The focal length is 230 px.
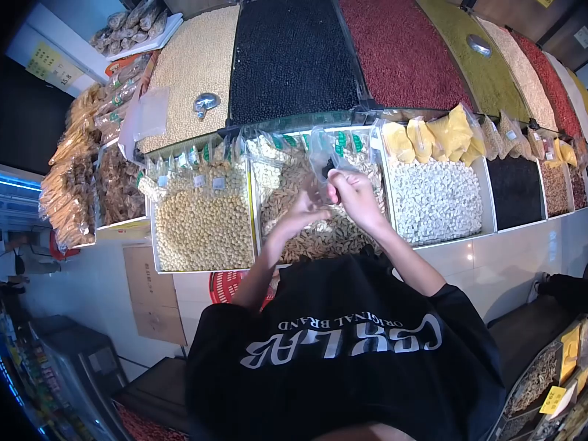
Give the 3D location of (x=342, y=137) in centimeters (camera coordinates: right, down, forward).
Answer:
(14.6, -25.3, 65.0)

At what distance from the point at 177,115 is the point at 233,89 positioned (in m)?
0.21

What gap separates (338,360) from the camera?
21.3 centimetres

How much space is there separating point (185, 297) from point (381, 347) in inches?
73.41

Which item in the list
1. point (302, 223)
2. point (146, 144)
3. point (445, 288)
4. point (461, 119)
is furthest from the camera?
point (146, 144)

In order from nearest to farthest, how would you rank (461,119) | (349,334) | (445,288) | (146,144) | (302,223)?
1. (349,334)
2. (445,288)
3. (302,223)
4. (461,119)
5. (146,144)

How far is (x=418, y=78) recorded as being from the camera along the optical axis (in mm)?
562

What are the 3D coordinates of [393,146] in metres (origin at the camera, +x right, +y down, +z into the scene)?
(0.309, -0.234, 0.632)

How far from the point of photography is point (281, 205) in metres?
0.70

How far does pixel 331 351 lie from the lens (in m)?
0.23

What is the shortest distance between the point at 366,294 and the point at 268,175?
1.424ft

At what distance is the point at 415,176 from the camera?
2.179 ft

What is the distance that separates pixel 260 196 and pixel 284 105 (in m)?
0.30

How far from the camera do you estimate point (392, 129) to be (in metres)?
0.63

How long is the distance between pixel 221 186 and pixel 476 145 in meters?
0.83

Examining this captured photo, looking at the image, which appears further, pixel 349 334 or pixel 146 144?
pixel 146 144

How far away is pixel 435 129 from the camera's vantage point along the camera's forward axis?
22.56 inches

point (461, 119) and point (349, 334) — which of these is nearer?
point (349, 334)

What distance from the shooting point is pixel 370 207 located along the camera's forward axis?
12.67 inches

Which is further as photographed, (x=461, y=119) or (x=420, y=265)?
(x=461, y=119)

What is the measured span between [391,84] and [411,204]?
396mm

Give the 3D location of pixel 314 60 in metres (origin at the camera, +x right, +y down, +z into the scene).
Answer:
(0.053, -0.503, 0.582)

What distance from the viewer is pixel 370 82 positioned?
584 mm
